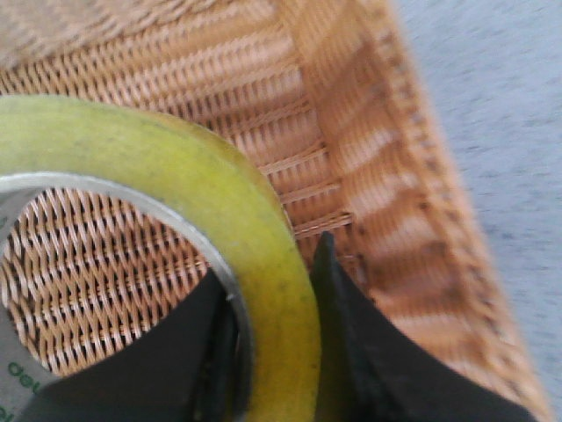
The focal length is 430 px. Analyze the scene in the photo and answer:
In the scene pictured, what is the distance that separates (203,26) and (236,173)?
0.183m

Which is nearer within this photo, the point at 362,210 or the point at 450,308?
the point at 450,308

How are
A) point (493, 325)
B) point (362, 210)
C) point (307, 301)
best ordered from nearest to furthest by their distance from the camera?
point (307, 301) → point (493, 325) → point (362, 210)

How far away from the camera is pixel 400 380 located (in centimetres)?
6.6

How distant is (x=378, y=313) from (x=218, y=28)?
0.669 feet

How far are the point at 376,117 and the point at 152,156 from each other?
0.123m

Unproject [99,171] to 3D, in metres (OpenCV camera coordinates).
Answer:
(-0.036, -0.004, 0.087)

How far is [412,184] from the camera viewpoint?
176mm

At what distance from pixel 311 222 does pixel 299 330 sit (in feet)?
0.427

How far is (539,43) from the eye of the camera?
0.248 meters

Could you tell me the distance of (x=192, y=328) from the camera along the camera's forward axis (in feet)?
0.260

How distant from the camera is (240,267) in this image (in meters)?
0.094

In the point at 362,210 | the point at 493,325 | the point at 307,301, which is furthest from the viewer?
the point at 362,210

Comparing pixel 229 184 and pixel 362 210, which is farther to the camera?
pixel 362 210

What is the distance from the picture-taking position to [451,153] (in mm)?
241

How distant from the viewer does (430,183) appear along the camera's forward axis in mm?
172

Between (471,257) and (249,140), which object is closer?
(471,257)

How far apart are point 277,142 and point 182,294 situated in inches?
3.78

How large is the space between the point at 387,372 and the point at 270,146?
0.178 metres

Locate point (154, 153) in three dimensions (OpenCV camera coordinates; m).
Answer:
(-0.026, -0.008, 0.088)

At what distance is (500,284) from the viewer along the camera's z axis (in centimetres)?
22.9

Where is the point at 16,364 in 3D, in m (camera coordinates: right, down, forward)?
(-0.089, 0.058, 0.146)

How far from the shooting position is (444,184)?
6.74 inches
